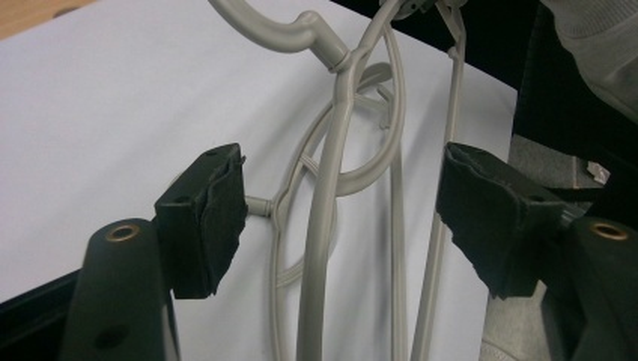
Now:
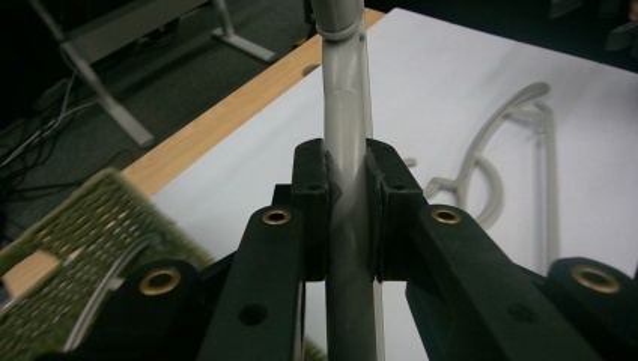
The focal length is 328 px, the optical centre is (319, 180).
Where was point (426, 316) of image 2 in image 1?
on the gripper
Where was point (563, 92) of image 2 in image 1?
[408, 79]
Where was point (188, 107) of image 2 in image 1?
out of view
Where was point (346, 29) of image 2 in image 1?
moved
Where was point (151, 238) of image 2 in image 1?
out of view
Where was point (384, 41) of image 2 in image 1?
out of view
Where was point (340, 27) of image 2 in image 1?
moved
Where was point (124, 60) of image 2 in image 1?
out of view
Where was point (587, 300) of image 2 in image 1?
on the gripper
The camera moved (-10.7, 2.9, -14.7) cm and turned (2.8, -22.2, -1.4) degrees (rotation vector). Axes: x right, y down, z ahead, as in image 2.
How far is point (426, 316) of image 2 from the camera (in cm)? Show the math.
In image 1: it moves with the camera, so can't triangulate
Estimated depth ≈ 7.7 cm
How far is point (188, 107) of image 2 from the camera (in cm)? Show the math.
In image 1: out of view, so can't triangulate
Estimated depth ≈ 162.6 cm
